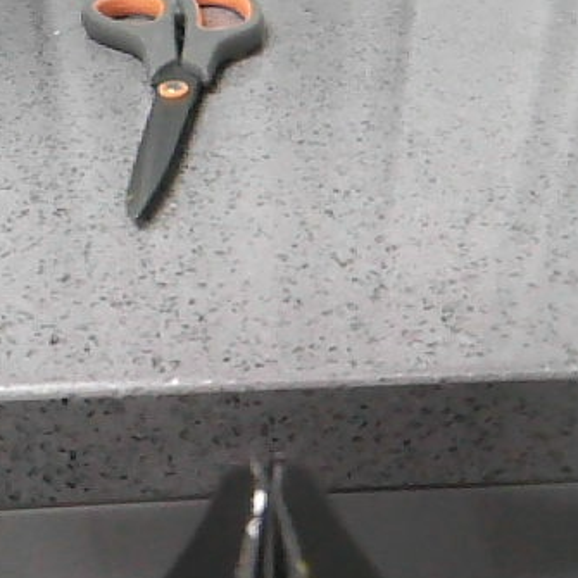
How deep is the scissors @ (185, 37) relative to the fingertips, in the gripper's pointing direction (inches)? 10.4 inches
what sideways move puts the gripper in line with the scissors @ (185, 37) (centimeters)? left: 3.2 centimeters
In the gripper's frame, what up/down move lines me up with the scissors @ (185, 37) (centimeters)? up: 4.8 centimeters
